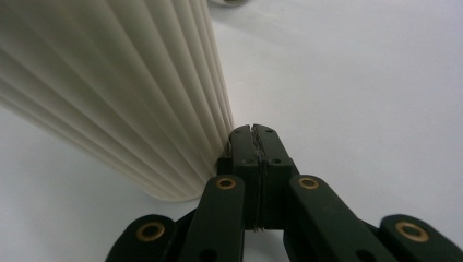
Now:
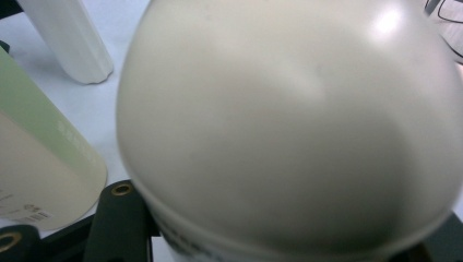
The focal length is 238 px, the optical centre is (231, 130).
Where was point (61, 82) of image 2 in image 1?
out of view
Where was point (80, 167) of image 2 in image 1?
out of view
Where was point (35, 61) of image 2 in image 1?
out of view
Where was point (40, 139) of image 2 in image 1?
out of view
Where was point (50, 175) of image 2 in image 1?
out of view
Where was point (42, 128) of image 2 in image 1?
out of view
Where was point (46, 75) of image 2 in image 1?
out of view
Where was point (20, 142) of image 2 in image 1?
out of view
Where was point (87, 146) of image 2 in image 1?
out of view
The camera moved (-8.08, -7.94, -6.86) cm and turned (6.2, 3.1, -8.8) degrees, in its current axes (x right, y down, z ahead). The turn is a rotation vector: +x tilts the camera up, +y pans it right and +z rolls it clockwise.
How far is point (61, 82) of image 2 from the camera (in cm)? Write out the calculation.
Same point in image 1: out of view, so can't triangulate
Estimated depth: about 29.9 cm
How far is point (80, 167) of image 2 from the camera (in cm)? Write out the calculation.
Same point in image 1: out of view, so can't triangulate
Estimated depth: about 18.1 cm
